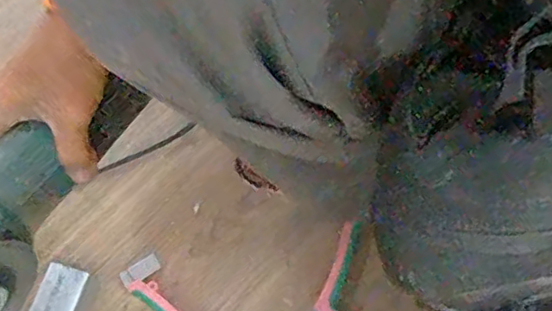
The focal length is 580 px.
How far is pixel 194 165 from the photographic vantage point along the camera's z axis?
0.57 m

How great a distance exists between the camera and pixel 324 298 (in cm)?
49.4

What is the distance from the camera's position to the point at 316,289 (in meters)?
0.52

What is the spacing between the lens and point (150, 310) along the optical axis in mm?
506

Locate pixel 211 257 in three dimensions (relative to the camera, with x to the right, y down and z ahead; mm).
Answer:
(-61, 96, 532)

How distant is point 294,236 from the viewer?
1.768 feet

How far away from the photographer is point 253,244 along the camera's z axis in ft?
1.76

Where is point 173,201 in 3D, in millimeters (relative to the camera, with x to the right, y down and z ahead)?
(-101, 46, 558)

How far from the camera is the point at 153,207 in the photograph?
556mm

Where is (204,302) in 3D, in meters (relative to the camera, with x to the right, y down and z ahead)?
(-0.065, 0.134, 0.512)

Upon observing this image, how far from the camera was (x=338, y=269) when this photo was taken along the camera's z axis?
1.656ft

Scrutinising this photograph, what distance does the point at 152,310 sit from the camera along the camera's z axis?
50.5 cm
